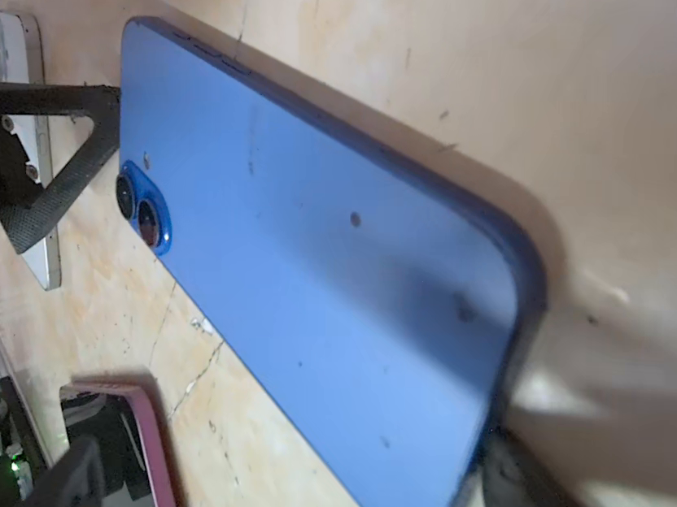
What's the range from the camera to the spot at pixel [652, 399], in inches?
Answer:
~3 in.
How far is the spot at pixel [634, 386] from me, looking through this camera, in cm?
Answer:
~8 cm.
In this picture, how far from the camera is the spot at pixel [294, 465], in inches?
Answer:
~6 in.
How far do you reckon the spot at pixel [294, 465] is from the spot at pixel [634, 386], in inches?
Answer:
~4 in.
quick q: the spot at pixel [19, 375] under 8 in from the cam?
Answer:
Nope.
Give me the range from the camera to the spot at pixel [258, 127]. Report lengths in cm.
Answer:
~12 cm.
